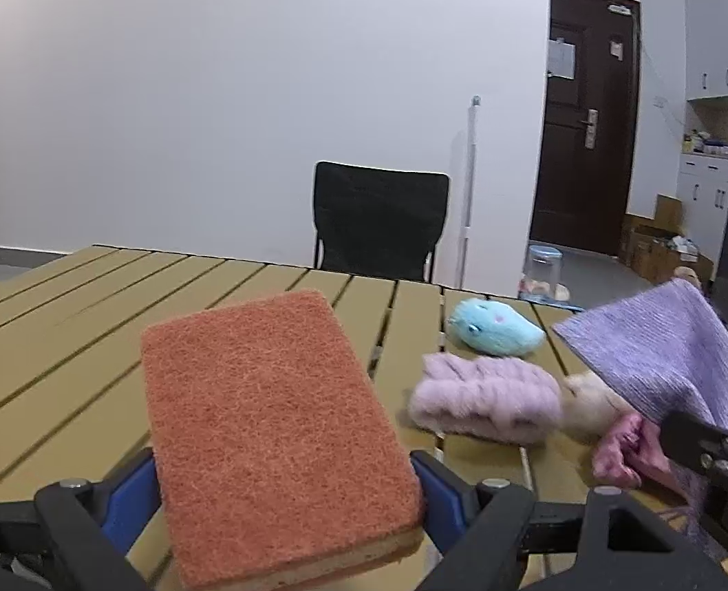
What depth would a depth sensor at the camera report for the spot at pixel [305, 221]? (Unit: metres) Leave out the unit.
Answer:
1.90
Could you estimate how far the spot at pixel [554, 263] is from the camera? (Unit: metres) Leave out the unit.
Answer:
1.86
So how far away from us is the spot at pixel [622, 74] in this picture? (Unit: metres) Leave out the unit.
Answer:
3.52
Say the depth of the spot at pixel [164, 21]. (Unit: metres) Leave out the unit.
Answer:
1.74
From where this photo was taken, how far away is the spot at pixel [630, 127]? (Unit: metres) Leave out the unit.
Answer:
3.62
